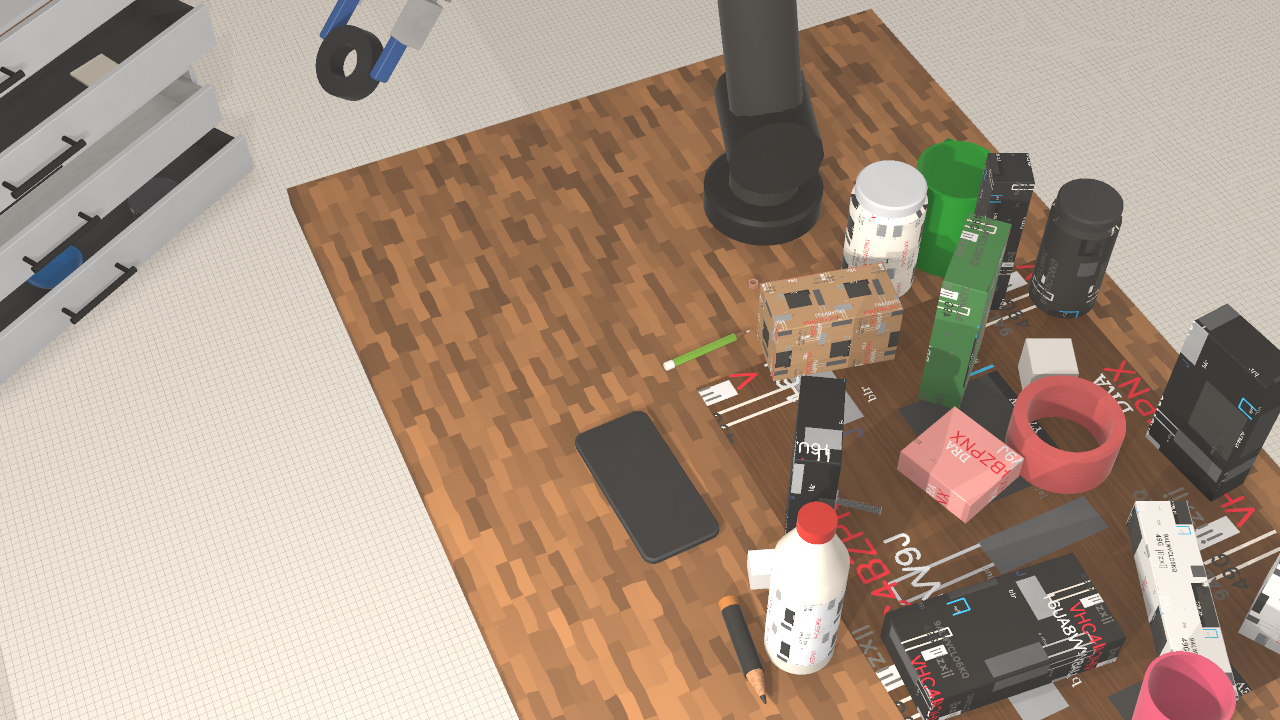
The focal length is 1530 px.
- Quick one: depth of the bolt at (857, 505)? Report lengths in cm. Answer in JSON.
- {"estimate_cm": 136}
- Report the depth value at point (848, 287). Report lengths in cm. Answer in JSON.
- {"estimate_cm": 144}
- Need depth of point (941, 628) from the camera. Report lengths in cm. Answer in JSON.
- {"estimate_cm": 125}
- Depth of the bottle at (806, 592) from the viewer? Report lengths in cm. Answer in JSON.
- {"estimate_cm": 117}
